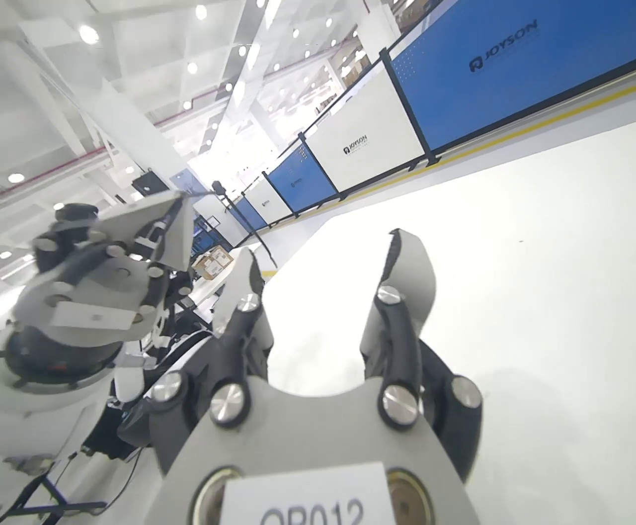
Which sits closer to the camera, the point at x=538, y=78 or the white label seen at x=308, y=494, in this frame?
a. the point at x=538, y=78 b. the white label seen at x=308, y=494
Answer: b. the white label seen at x=308, y=494
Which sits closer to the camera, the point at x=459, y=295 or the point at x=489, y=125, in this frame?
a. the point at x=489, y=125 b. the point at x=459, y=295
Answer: b. the point at x=459, y=295
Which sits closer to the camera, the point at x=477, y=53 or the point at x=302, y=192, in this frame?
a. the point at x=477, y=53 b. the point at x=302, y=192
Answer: a. the point at x=477, y=53
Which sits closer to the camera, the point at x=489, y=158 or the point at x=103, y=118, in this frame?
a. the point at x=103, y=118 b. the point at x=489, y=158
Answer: b. the point at x=489, y=158
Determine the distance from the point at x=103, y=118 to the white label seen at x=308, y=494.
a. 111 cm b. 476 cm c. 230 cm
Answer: b. 476 cm
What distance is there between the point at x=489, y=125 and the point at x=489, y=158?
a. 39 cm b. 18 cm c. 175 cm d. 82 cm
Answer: a. 39 cm
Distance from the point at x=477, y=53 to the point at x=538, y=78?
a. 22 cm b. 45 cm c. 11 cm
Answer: b. 45 cm
